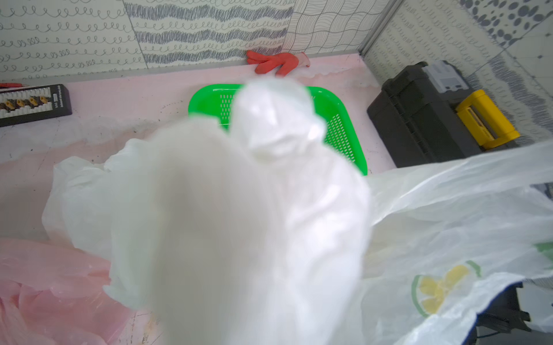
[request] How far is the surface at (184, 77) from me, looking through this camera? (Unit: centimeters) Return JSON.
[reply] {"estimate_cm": 53.2}
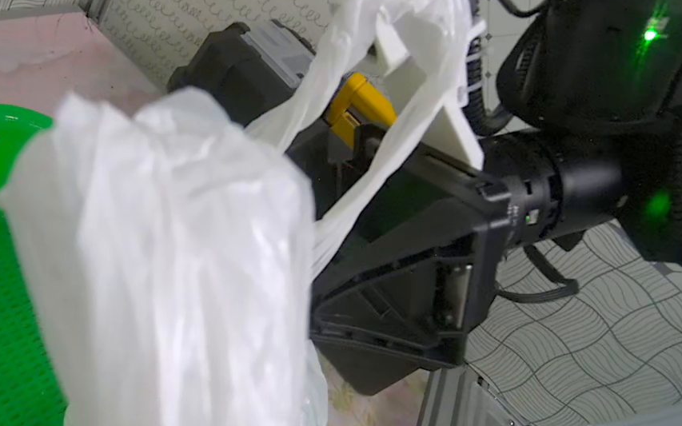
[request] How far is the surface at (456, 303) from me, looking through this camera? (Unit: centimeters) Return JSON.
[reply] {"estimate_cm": 22.8}
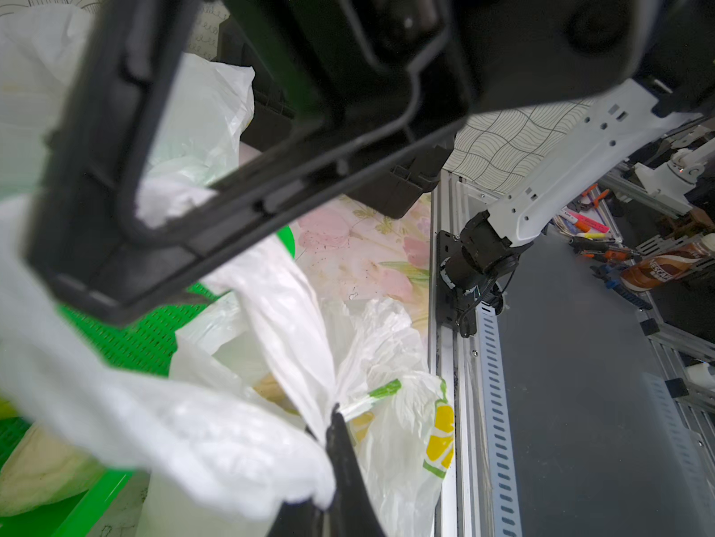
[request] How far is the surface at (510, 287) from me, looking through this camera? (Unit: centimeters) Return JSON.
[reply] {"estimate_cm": 63.7}
